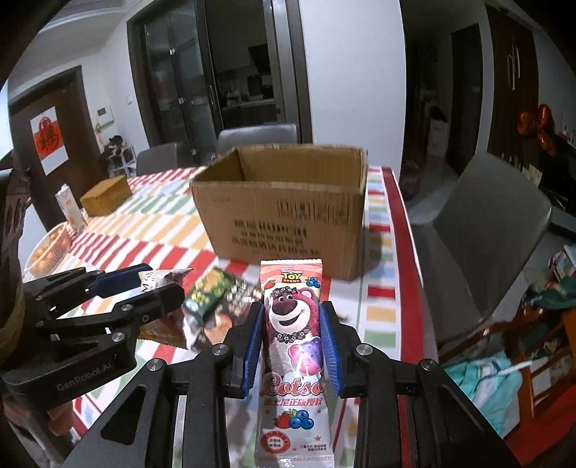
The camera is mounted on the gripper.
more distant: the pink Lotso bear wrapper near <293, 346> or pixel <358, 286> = Pixel <358, 286>
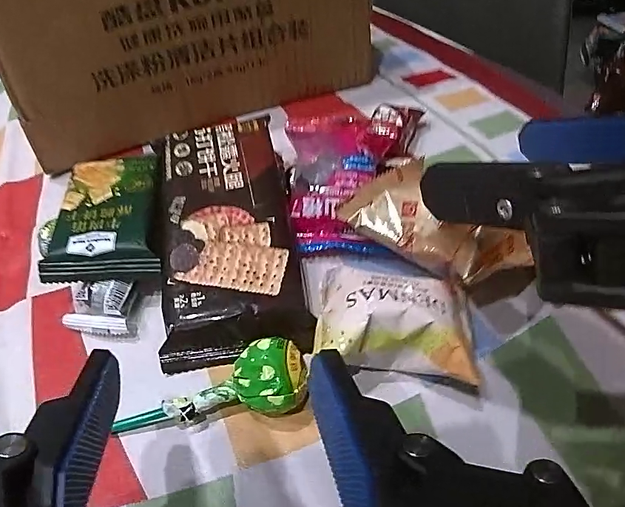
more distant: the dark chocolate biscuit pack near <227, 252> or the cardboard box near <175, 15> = The cardboard box
